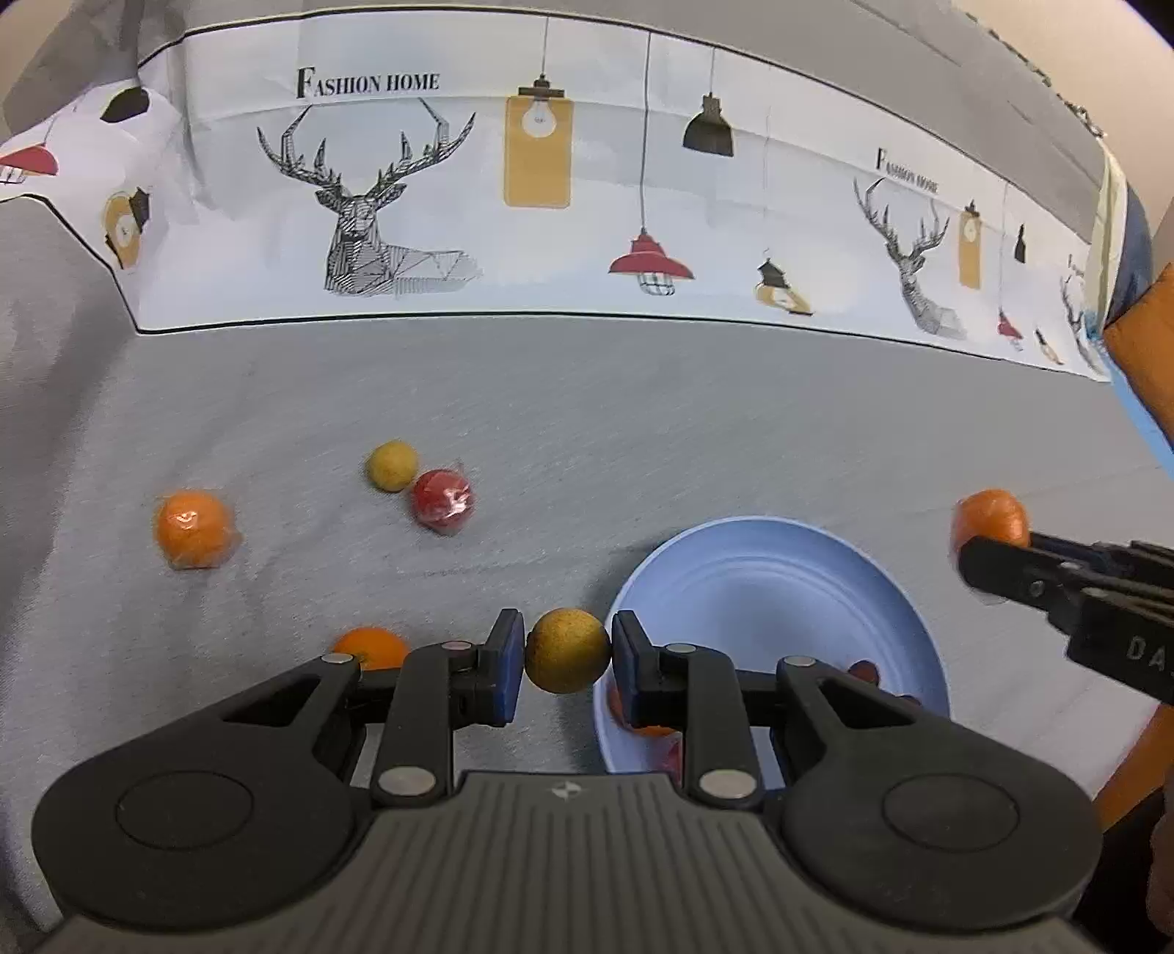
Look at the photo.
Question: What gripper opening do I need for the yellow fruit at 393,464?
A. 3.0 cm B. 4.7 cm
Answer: A.

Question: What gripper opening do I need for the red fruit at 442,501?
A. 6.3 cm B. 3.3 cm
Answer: B.

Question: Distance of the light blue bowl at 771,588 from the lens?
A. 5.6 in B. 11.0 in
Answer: B.

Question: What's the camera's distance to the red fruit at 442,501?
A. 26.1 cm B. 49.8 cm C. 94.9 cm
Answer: A.

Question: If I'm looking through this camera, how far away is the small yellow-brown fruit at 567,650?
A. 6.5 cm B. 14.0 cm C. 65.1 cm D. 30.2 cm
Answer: B.

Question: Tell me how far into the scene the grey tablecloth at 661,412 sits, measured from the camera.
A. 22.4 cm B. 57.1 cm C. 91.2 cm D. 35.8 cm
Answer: D.

